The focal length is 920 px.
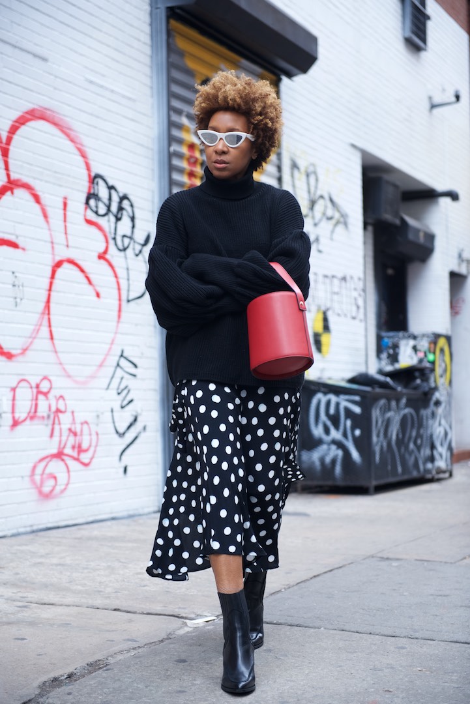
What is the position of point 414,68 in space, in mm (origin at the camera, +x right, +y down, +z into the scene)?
(2526, -3985, 12984)

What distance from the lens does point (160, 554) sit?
318 cm

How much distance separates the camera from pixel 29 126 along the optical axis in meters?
6.20

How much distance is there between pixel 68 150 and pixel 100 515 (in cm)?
261

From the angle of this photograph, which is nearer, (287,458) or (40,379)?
(287,458)

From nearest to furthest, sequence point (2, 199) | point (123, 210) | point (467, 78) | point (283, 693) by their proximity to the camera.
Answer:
1. point (283, 693)
2. point (2, 199)
3. point (123, 210)
4. point (467, 78)

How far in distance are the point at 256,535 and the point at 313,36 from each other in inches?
280

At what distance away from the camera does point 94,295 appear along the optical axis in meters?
6.72

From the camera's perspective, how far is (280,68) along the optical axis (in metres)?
9.26

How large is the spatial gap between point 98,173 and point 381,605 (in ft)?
13.2

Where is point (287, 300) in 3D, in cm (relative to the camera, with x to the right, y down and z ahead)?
(17, -17, 302)

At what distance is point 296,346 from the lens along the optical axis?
2.97 meters

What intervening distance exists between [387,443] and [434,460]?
145cm

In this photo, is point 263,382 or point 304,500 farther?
point 304,500

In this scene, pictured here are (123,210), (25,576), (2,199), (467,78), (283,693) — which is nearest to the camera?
(283,693)

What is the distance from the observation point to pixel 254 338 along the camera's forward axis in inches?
119

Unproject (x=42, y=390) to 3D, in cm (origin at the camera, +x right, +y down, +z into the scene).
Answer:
(-129, 26, 621)

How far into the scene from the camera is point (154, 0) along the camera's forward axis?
24.8ft

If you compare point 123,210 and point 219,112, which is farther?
point 123,210

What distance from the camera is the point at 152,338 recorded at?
7359 millimetres

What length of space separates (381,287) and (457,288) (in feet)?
9.02

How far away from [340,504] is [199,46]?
13.7 ft

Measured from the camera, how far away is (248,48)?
8.74m
